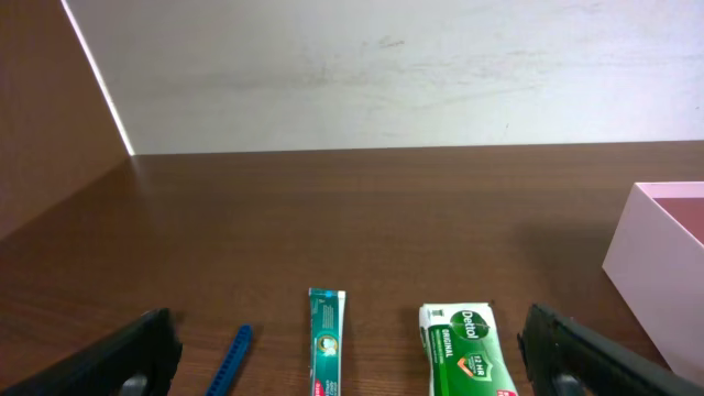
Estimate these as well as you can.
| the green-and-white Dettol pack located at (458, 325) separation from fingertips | 193 mm |
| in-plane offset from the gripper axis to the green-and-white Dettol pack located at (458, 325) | right by 78 mm, then down by 126 mm |
